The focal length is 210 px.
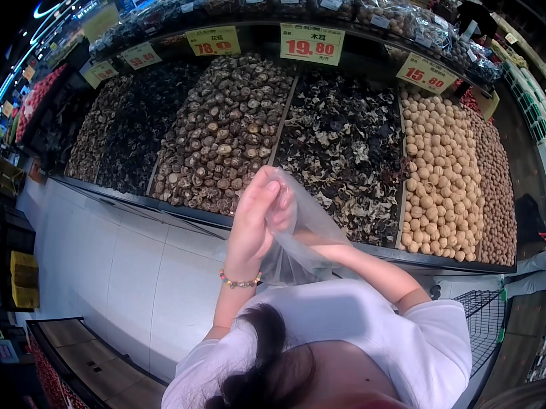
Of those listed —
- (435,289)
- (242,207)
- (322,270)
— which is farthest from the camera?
(435,289)

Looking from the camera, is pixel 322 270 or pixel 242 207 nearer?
pixel 242 207

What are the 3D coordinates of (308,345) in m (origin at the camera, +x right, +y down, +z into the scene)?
(0.035, 0.147, 0.181)

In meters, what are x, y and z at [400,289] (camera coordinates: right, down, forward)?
(0.237, 0.158, 0.316)

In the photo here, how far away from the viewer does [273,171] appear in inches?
9.76

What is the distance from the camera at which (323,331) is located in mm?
195

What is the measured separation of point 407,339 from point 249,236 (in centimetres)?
22.5

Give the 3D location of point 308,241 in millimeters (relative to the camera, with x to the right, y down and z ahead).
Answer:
(66, 69, 387)

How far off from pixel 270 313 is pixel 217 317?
16.5 centimetres

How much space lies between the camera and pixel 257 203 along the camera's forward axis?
0.784 feet

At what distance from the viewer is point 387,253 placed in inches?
21.03

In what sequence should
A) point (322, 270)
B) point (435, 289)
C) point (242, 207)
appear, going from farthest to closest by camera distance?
1. point (435, 289)
2. point (322, 270)
3. point (242, 207)

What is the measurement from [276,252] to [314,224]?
87 millimetres

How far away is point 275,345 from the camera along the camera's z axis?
180mm

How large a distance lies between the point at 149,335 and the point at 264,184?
5.607 ft

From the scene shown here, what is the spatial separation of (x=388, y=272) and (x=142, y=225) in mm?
1684

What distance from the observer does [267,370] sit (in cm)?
15.6

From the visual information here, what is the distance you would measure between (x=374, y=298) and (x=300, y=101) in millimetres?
643

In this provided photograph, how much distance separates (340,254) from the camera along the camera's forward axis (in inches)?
14.03

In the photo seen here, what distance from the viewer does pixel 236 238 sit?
24.6 centimetres

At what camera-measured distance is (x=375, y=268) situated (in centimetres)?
34.4
